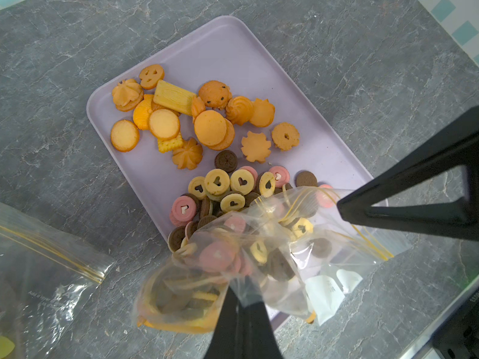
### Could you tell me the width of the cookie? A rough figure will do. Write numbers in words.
three centimetres

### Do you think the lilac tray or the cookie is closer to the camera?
the cookie

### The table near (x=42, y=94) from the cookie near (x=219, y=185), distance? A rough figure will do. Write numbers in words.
twenty-nine centimetres

